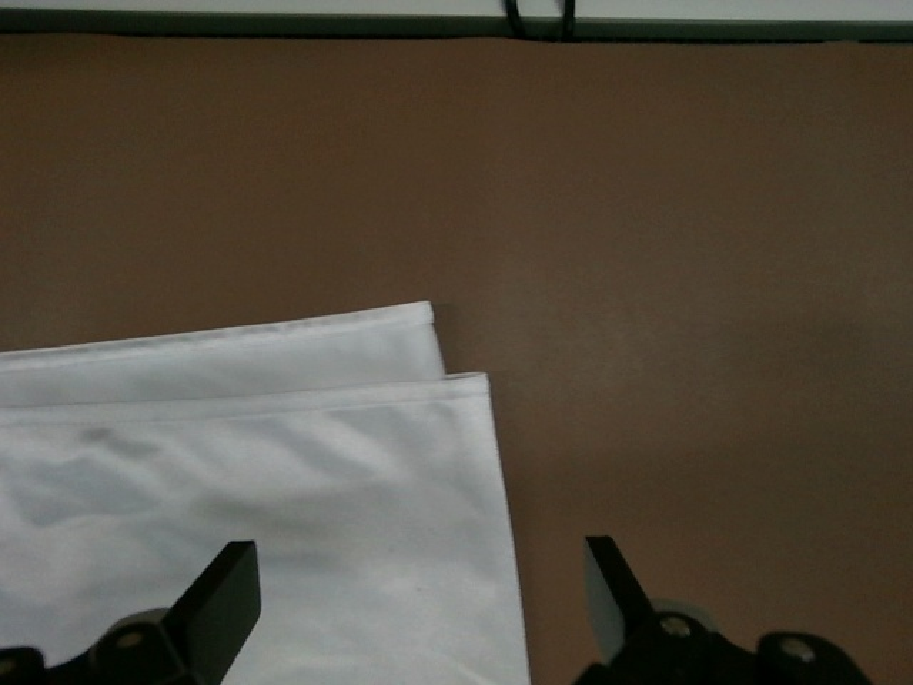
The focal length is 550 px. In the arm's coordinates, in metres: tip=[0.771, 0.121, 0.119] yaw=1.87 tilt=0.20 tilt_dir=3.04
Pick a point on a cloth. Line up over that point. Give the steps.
Cloth: at (365, 488)
Spot straight below the gripper: (418, 478)
Offset right in the picture ~ -0.026 m
Offset up in the picture ~ -0.004 m
Picture right, in the arm's axes = (cos(yaw), sin(yaw)) = (cos(1.87), sin(1.87)) = (-0.295, 0.956)
Picture up, in the arm's axes = (-sin(yaw), cos(yaw)) = (-0.956, -0.295)
Move = offset right * picture right + offset up * picture up = -0.026 * (-0.295, 0.956) + (-0.004) * (-0.956, -0.295) = (0.011, -0.024) m
Goal = tip + move = (0.771, 0.121) + (0.011, -0.024) = (0.782, 0.097) m
Distance to move = sqrt(0.011**2 + (-0.024)**2) = 0.026 m
Lined up already (within 0.02 m)? 0.026 >= 0.02, so no
